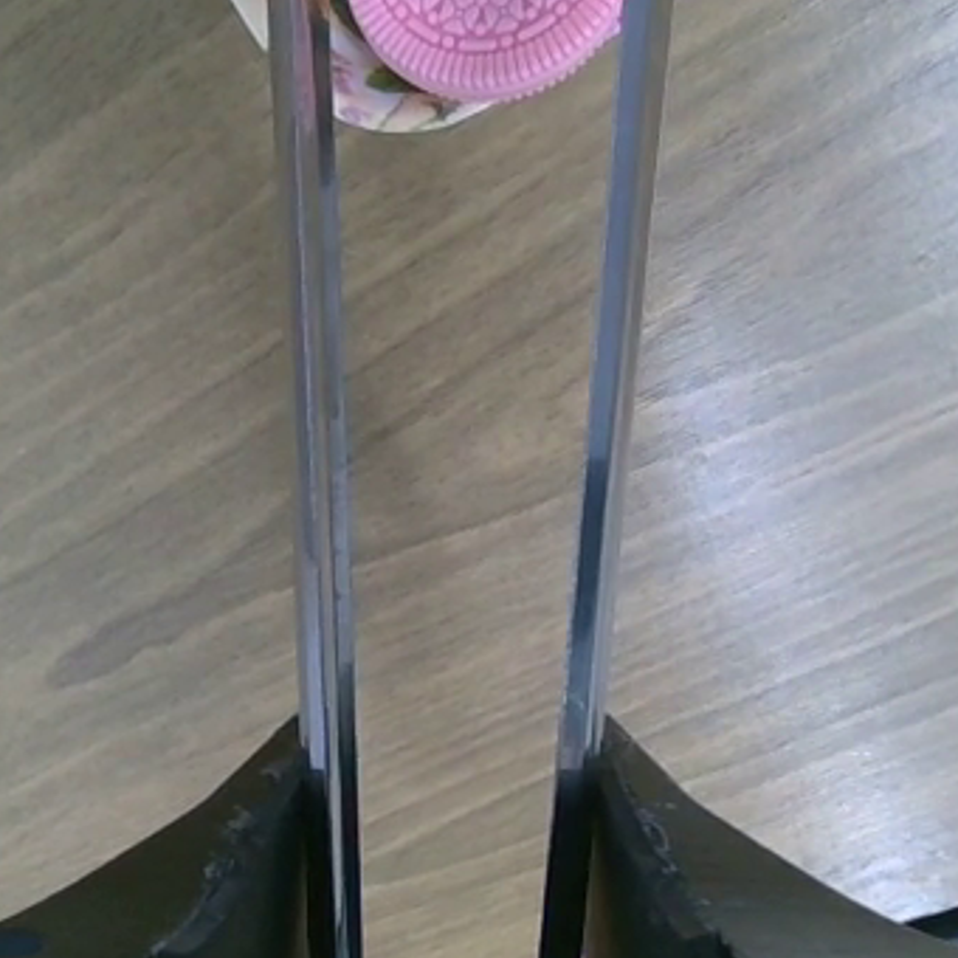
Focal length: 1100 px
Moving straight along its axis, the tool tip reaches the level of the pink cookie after 0.082 m.
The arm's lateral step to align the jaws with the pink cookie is 0.005 m to the right.
